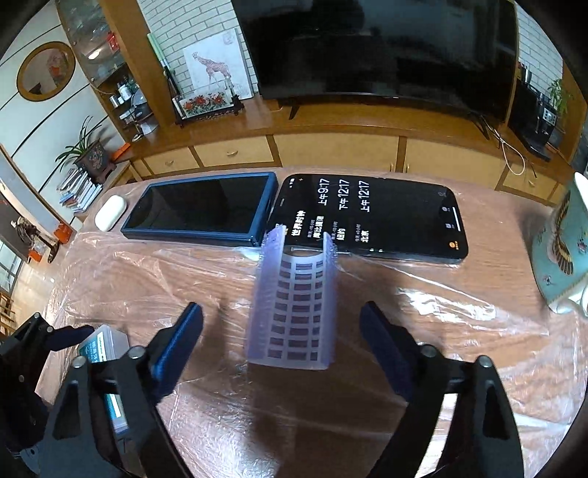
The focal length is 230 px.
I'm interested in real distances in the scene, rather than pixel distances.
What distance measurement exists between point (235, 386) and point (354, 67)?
1057mm

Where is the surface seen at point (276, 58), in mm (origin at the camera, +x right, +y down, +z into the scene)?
(-29, -807, 715)

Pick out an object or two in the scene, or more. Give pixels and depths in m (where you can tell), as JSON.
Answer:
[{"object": "TV", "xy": [368, 48]}, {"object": "white earbud case", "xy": [110, 217], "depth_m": 0.226}, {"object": "teal patterned mug", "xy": [562, 257]}, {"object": "blue-cased tablet", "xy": [202, 208], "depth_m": 0.178}, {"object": "lilac hair roller", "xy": [294, 305], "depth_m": 0.130}, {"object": "lit phone", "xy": [371, 217], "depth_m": 0.146}]

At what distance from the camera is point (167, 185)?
0.21 metres

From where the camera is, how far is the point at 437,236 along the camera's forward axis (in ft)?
0.41

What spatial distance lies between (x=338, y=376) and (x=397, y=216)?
0.11 m

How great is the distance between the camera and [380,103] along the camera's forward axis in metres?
0.85

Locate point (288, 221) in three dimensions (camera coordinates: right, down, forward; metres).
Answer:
(0.004, -0.019, 0.160)

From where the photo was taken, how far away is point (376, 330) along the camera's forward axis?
8.9 centimetres

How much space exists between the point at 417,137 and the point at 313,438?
1007 mm

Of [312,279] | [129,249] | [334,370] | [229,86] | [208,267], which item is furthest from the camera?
[229,86]

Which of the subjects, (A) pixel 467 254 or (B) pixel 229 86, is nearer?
(A) pixel 467 254

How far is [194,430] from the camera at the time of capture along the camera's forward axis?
99 millimetres

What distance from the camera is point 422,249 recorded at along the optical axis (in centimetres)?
12.5

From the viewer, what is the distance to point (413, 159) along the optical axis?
33.58 inches

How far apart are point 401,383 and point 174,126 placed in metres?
1.68

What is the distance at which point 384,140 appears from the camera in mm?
817

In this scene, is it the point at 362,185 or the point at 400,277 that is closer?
the point at 400,277
